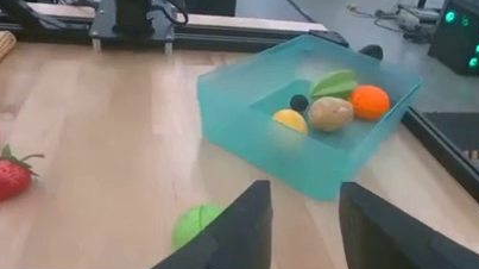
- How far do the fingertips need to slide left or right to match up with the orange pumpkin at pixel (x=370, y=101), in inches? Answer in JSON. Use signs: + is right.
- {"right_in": 5.0}
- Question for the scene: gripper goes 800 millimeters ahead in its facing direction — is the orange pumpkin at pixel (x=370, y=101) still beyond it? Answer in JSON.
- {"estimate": false}
